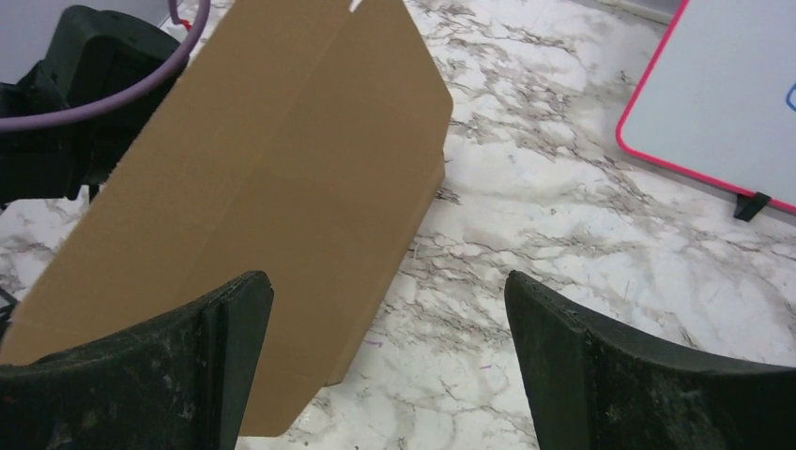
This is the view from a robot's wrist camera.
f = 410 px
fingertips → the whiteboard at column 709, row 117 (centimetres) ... 41.7
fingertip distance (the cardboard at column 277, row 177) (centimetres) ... 12.4
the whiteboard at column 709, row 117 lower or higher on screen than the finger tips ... higher
